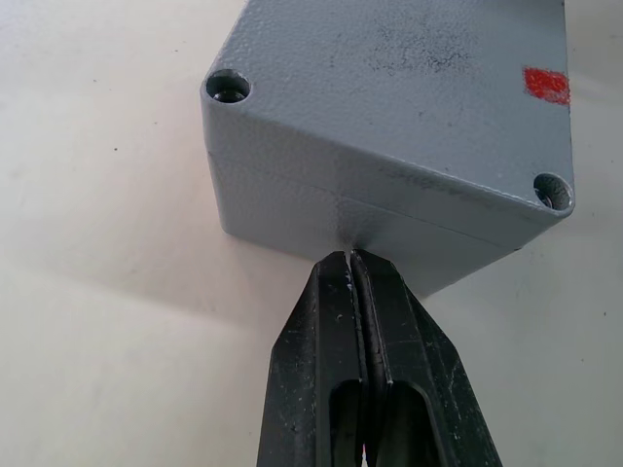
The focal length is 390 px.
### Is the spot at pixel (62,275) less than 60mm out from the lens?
No

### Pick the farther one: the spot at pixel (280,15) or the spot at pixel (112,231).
The spot at pixel (112,231)

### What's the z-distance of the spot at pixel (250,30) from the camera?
70mm

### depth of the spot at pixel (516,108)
76mm

